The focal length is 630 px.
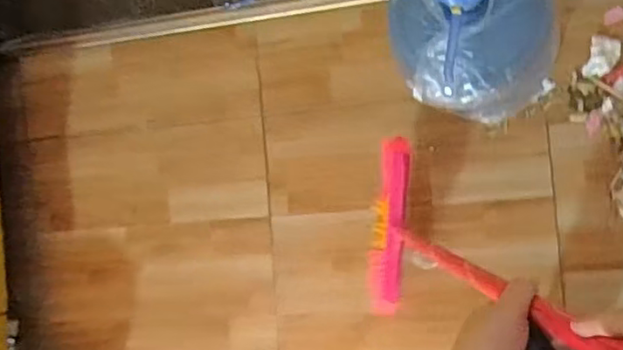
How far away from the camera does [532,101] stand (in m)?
1.191

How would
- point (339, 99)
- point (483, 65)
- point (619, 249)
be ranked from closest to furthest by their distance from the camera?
point (483, 65) < point (619, 249) < point (339, 99)

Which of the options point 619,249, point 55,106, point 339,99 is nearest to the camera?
point 619,249

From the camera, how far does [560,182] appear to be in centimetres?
118.1

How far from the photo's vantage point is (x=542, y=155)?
1.190 meters

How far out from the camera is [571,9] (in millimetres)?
1186

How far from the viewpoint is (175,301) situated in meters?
1.412

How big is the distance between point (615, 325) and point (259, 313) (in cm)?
105.8

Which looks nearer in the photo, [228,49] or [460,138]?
[460,138]

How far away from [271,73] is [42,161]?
0.571 metres

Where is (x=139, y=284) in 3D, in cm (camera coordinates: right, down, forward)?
(-37.5, 24.3, 144.1)

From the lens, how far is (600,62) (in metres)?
1.149

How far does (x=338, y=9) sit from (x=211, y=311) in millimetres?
700

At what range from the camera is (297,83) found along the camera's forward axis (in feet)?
4.357

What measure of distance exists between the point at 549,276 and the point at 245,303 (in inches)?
24.90

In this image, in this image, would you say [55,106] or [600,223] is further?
[55,106]

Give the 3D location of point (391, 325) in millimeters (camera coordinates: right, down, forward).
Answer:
(174, 318, 1322)

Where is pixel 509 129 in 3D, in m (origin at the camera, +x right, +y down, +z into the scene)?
(0.394, -0.089, 1.200)

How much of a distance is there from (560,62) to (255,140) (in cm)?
64.4

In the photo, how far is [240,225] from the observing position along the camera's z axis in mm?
1382

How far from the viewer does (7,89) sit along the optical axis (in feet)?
4.593

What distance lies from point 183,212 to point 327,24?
0.517 metres
